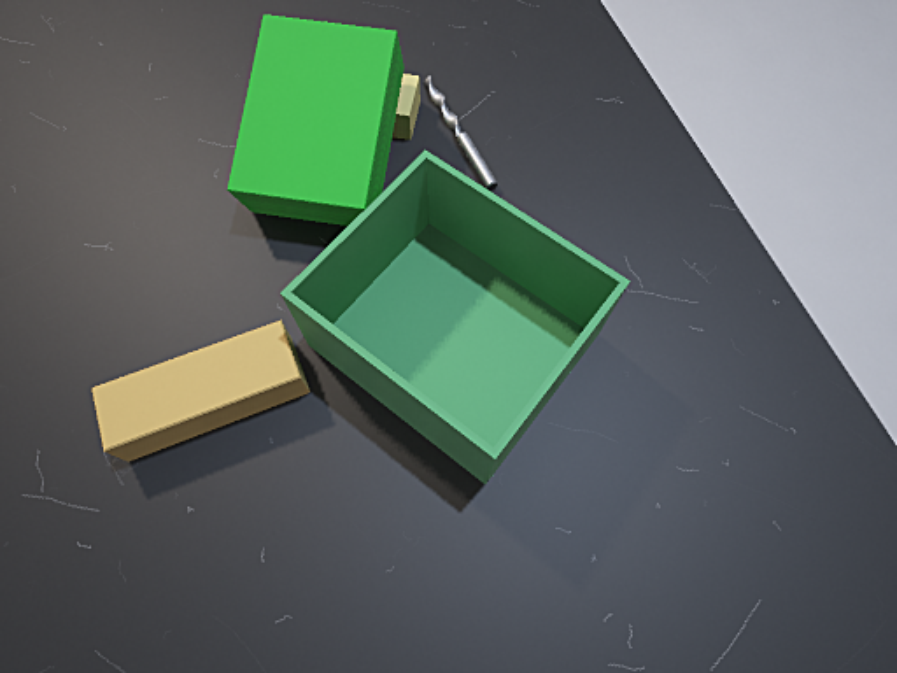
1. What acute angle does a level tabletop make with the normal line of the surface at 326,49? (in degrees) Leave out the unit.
73
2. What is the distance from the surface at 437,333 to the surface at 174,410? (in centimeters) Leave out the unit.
13.2
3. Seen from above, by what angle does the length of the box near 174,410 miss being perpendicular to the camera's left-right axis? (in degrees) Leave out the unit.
66
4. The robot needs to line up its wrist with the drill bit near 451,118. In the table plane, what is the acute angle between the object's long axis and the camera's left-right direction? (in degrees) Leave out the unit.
65
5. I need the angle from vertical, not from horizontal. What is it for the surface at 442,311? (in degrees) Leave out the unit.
90
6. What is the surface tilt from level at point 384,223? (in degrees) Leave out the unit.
90
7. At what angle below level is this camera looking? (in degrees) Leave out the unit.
67
